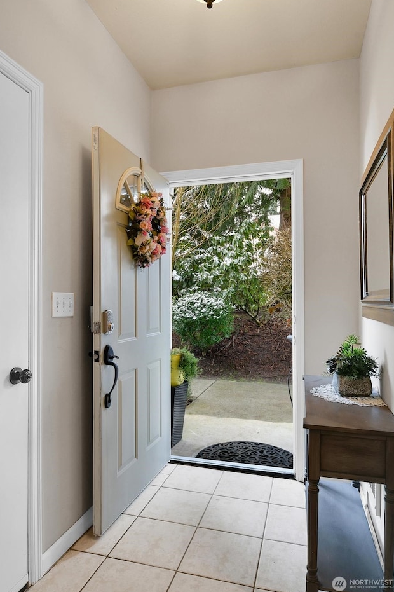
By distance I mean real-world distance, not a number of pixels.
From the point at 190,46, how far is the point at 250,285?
3.78m

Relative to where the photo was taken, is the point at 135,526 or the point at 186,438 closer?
the point at 135,526

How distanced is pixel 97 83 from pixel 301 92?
54.4 inches

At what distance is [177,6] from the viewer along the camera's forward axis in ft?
7.00

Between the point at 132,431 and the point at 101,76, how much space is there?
2098 mm

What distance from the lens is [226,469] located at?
2.77 m

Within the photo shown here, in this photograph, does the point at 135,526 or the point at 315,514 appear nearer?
the point at 315,514

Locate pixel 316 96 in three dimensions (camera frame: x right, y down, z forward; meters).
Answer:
(0.82, -1.37, 2.65)

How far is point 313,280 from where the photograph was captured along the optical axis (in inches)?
103

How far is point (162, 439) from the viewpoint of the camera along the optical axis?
2768mm

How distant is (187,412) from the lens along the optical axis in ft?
15.2

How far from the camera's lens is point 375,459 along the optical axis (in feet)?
4.48

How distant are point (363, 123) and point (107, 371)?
83.3 inches

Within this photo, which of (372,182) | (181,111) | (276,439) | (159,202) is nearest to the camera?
(372,182)

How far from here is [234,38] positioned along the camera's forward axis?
7.85 feet

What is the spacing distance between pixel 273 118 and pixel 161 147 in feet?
2.82

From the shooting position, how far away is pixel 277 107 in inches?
107

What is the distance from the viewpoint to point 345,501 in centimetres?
199

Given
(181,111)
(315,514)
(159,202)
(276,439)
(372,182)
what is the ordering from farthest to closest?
1. (276,439)
2. (181,111)
3. (159,202)
4. (372,182)
5. (315,514)

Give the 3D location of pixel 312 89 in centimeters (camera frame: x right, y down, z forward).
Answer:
(79, -141, 266)

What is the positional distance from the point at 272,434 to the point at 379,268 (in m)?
2.41

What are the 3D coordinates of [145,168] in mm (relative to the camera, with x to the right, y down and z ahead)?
(-333, -828, 2525)

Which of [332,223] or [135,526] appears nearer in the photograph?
[135,526]
